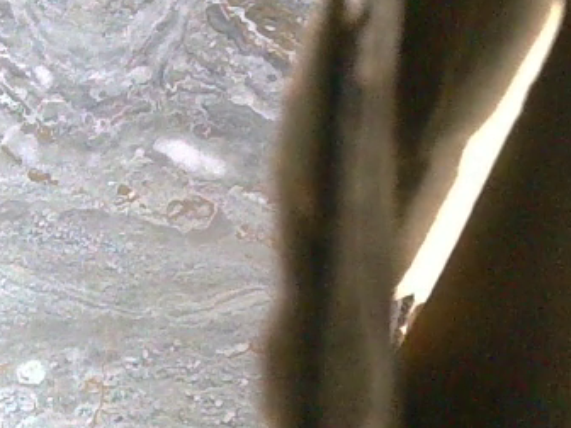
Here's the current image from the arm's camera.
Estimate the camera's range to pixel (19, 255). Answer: 29.5 centimetres
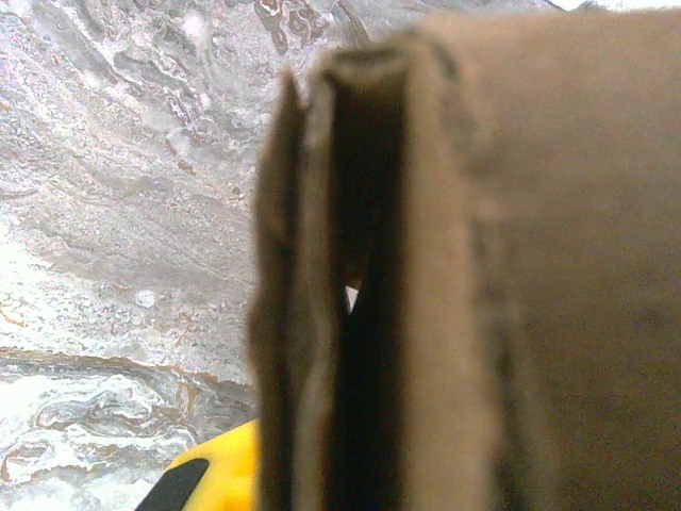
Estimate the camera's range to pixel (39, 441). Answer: 21.4 centimetres
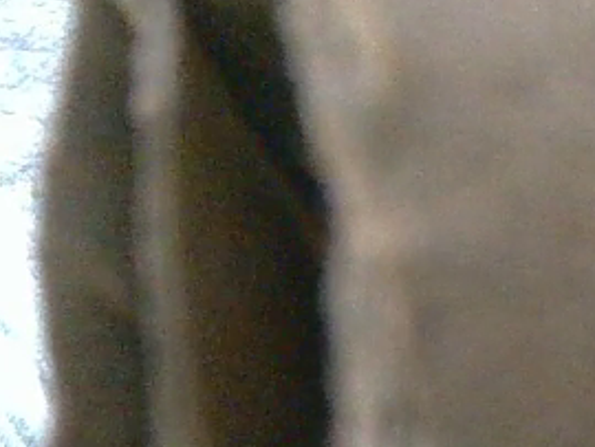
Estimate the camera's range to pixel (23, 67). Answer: 25.2 centimetres
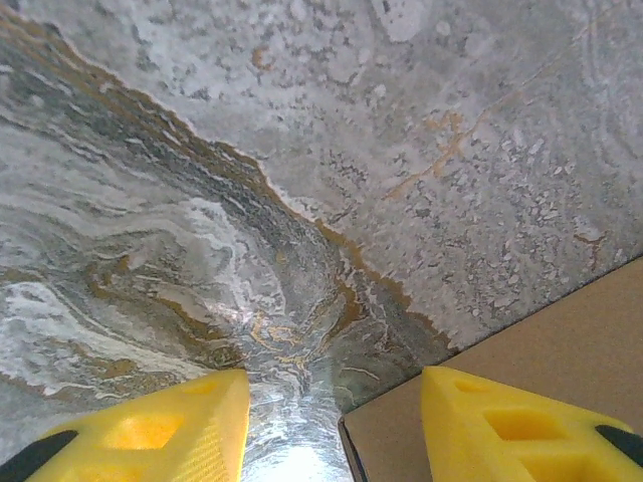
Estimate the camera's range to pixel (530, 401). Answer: 7.1 centimetres
